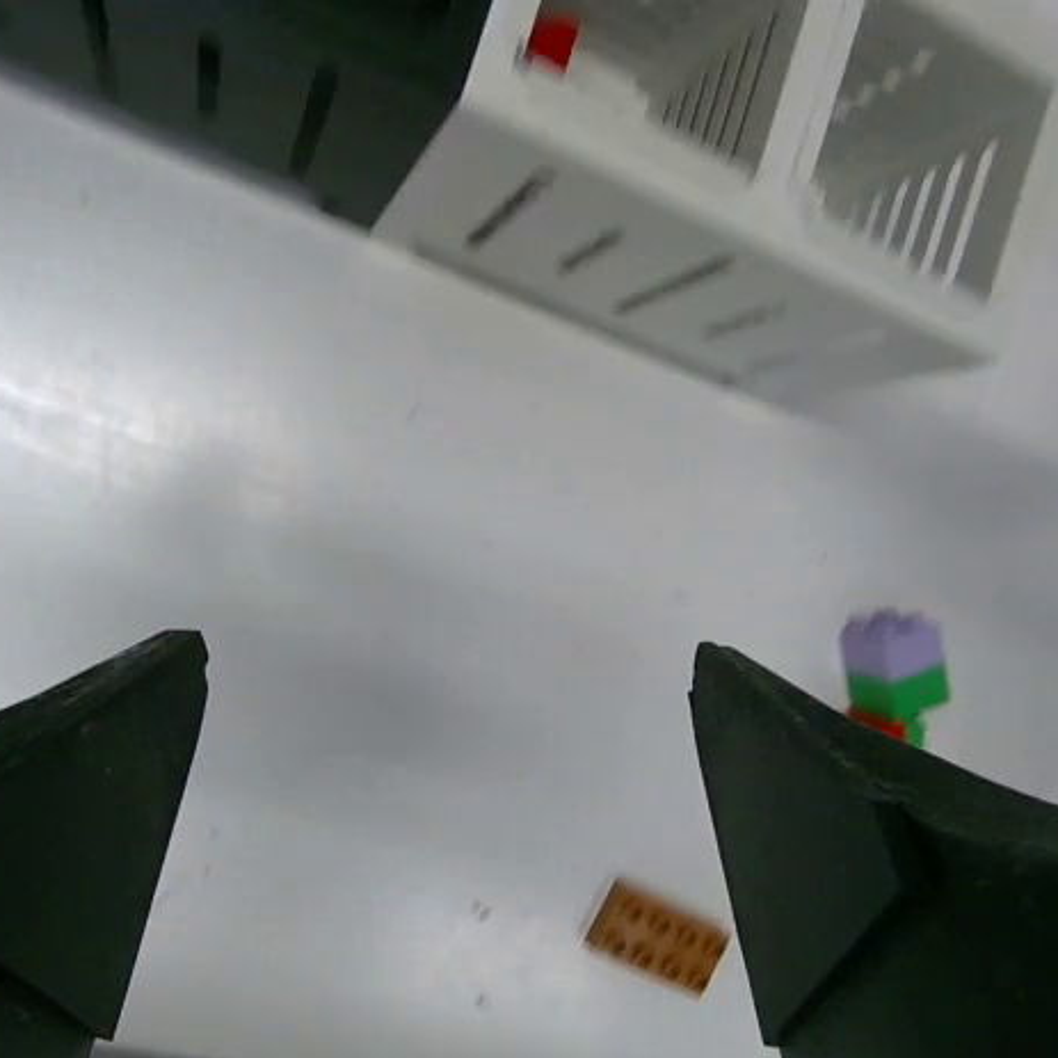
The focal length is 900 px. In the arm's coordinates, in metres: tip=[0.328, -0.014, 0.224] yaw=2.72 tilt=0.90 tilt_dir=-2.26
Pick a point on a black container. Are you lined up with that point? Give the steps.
Black container: pixel (206, 69)
Going straight down, the gripper lands at: (293, 586)
Gap right in the image ≈ -0.034 m
Gap up in the image ≈ 0.152 m
Image right, in the arm's axes = (cos(yaw), sin(yaw)) = (cos(2.72), sin(2.72)) = (-0.912, 0.409)
Image up, in the arm's axes = (-sin(yaw), cos(yaw)) = (-0.409, -0.912)
Move = gap right · image right + gap up · image up = -0.034 · (-0.912, 0.409) + 0.152 · (-0.409, -0.912) = (-0.031, -0.153) m
Target = tip + move = (0.328, -0.014) + (-0.031, -0.153) = (0.297, -0.167) m
Distance to move = √((-0.031)² + (-0.153)²) = 0.156 m
Lined up (within 0.02 m)? 0.156 ≥ 0.02, so no
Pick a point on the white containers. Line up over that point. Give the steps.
White containers: pixel (732, 218)
Going straight down, the gripper lands at: (293, 586)
Gap right in the image ≈ 0.106 m
Gap up in the image ≈ 0.109 m
Image right, in the arm's axes = (cos(yaw), sin(yaw)) = (cos(2.72), sin(2.72)) = (-0.912, 0.409)
Image up, in the arm's axes = (-sin(yaw), cos(yaw)) = (-0.409, -0.912)
Move = gap right · image right + gap up · image up = 0.106 · (-0.912, 0.409) + 0.109 · (-0.409, -0.912) = (-0.141, -0.056) m
Target = tip + move = (0.328, -0.014) + (-0.141, -0.056) = (0.187, -0.070) m
Distance to move = √((-0.141)² + (-0.056)²) = 0.152 m
Lined up to begin with (within 0.02 m)? 0.152 ≥ 0.02, so no
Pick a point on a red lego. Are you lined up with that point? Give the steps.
Red lego: pixel (551, 39)
Going straight down, the gripper lands at: (293, 586)
Gap right in the image ≈ 0.087 m
Gap up in the image ≈ 0.201 m
Image right, in the arm's axes = (cos(yaw), sin(yaw)) = (cos(2.72), sin(2.72)) = (-0.912, 0.409)
Image up, in the arm's axes = (-sin(yaw), cos(yaw)) = (-0.409, -0.912)
Move = gap right · image right + gap up · image up = 0.087 · (-0.912, 0.409) + 0.201 · (-0.409, -0.912) = (-0.162, -0.148) m
Target = tip + move = (0.328, -0.014) + (-0.162, -0.148) = (0.166, -0.162) m
Distance to move = √((-0.162)² + (-0.148)²) = 0.219 m
Lined up (within 0.02 m)? 0.219 ≥ 0.02, so no
